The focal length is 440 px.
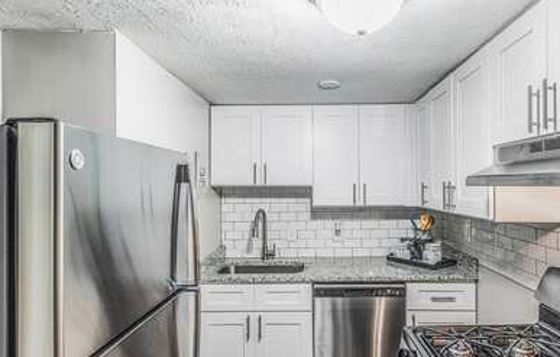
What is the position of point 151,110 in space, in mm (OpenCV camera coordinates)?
(-650, -346, 2301)

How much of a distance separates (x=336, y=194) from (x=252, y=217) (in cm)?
77

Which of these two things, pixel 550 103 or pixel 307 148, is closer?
pixel 550 103

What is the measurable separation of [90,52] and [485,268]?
254 centimetres

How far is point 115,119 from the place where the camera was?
1.90 meters

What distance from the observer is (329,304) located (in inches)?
118

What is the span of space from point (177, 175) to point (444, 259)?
2.35 metres

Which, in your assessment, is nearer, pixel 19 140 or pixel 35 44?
pixel 19 140

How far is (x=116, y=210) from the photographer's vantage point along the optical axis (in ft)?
3.74

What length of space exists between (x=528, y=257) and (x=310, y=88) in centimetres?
171

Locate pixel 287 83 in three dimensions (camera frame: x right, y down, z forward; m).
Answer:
(0.05, -0.62, 2.89)

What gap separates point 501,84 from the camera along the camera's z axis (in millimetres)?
1866

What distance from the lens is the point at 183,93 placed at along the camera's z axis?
2.86 meters

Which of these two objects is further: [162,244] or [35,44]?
[35,44]

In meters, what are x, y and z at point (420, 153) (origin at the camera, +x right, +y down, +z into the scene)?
(1.10, -0.19, 3.43)

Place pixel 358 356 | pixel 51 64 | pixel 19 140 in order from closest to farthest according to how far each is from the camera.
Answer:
pixel 19 140, pixel 51 64, pixel 358 356

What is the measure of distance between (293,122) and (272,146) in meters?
0.26

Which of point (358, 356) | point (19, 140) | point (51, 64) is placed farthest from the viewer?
point (358, 356)

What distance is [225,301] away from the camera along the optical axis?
3.07 metres

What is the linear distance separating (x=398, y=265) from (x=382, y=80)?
1.39 m

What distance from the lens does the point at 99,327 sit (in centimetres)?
105

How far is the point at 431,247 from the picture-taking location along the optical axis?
316cm

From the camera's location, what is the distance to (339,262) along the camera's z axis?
11.6 feet
